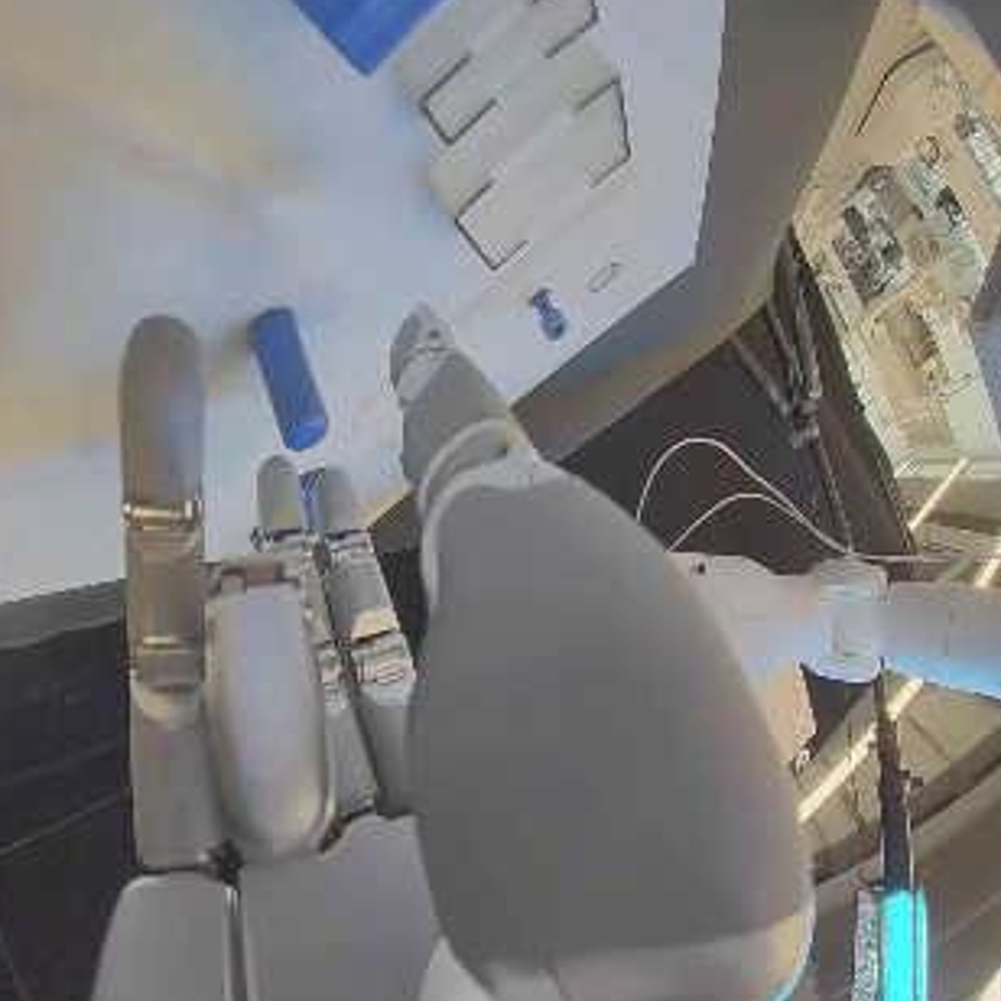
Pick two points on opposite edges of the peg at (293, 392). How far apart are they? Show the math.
Real size ≈ 4.2 cm
Opposite edges: (267, 314), (311, 446)
Size in pixels = √((311 − 267)² + (446 − 314)²) = 139 px
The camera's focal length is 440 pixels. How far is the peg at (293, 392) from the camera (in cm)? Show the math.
Depth = focal length × real size ÷ size in pixels = 440 × 4.2 ÷ 139 = 13.3 cm
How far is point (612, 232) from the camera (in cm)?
20.8
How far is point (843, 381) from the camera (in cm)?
108.7
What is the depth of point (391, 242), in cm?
14.8
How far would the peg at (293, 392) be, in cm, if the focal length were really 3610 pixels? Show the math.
Depth = focal length × real size ÷ size in pixels = 3610 × 4.2 ÷ 139 = 109.1 cm
